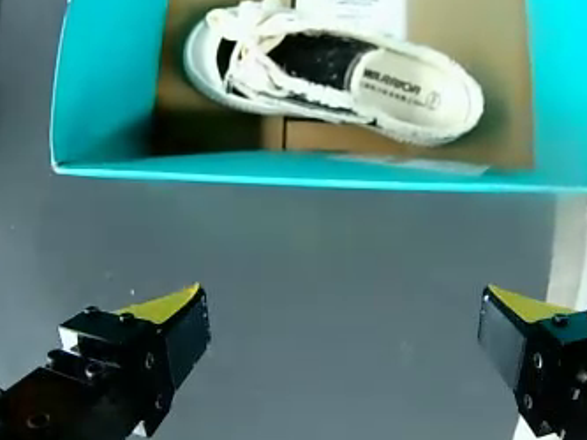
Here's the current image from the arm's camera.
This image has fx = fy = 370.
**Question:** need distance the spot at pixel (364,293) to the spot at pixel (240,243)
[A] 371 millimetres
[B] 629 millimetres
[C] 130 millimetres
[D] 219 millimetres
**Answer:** C

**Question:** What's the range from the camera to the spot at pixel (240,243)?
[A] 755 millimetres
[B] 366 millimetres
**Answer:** B

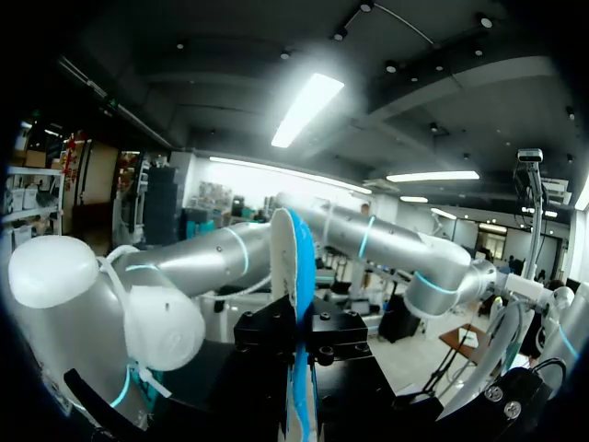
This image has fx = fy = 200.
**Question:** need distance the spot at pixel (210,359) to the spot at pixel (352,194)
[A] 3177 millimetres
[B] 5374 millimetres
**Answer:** B

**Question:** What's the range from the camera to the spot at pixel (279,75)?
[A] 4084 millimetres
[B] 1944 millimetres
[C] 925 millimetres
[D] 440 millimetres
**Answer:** B

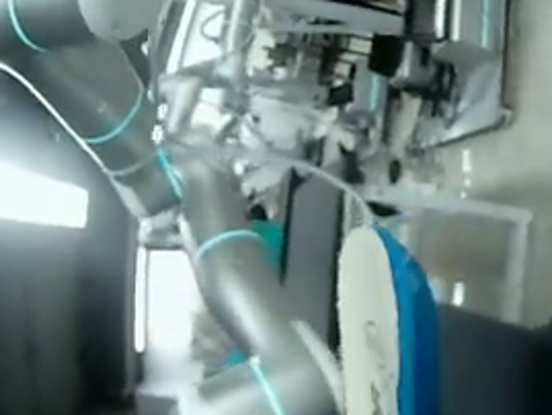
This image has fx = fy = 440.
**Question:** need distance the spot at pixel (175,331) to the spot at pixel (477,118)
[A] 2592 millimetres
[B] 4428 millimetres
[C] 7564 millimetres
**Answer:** B

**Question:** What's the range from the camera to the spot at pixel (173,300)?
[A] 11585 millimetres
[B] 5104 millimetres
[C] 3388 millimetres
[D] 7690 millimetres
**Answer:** B

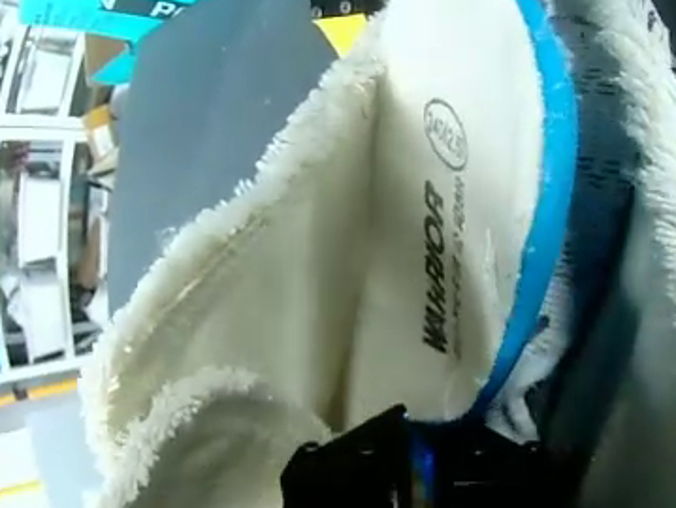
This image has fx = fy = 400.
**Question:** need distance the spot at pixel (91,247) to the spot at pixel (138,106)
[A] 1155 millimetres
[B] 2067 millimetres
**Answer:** B

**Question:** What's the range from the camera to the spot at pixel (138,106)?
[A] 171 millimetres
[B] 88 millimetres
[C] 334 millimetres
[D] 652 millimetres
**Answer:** C

